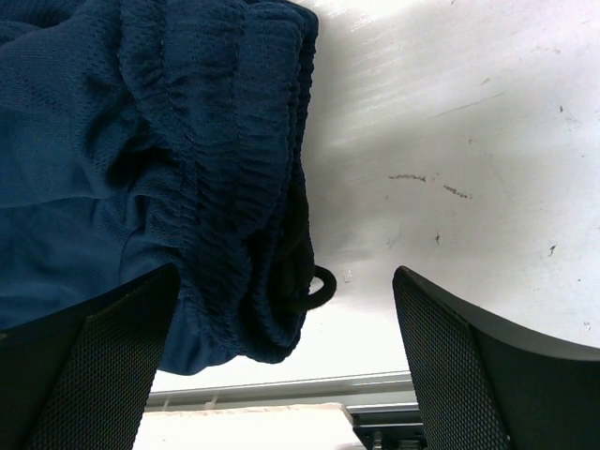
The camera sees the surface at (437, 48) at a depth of 12 cm.
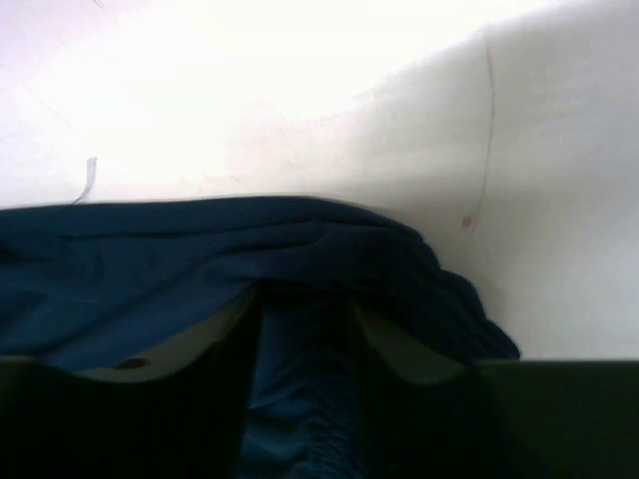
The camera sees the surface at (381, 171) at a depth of 12 cm.
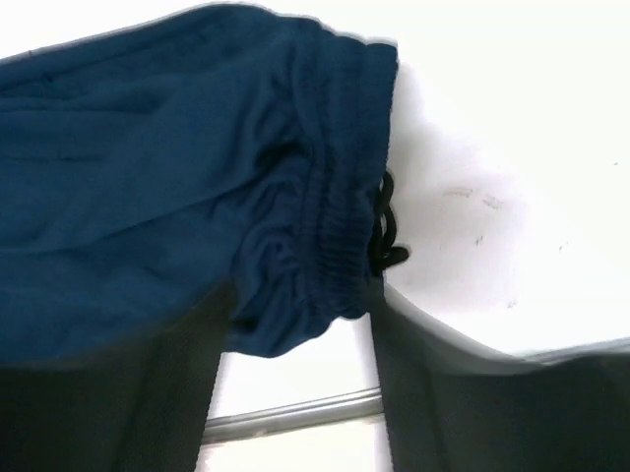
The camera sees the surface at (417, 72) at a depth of 21 cm.
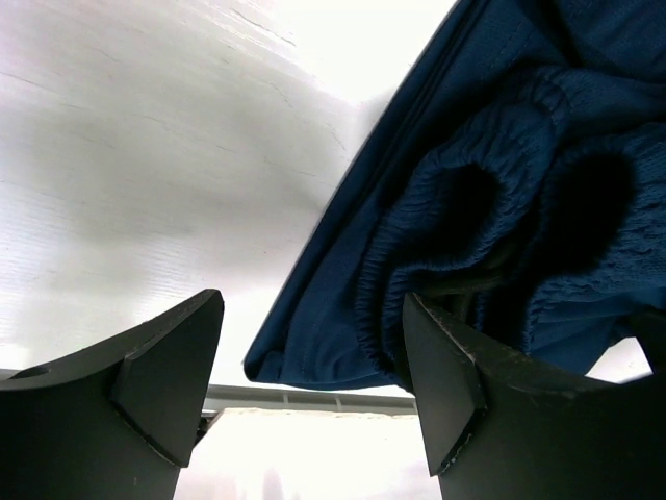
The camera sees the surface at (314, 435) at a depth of 38 cm.
